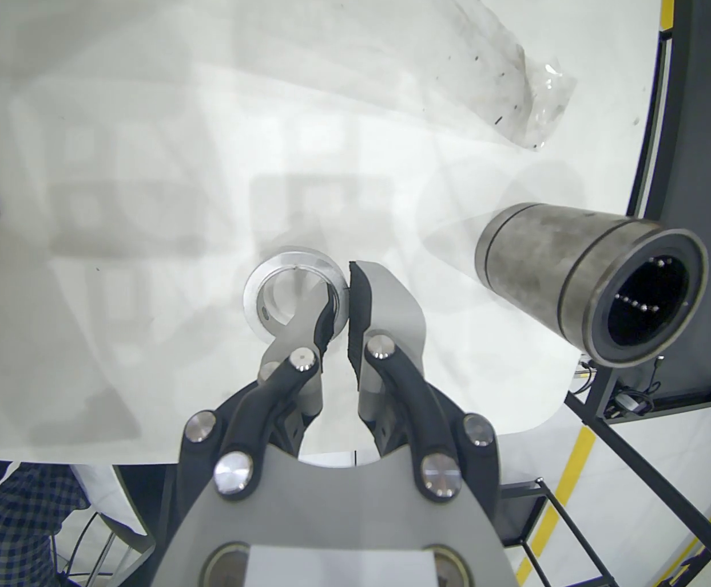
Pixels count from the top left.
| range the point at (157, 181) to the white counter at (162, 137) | 2 cm |
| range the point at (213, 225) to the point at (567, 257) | 15 cm |
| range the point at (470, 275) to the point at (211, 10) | 17 cm |
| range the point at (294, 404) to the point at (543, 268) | 10 cm |
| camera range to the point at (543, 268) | 10 cm |
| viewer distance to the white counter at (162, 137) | 11 cm |
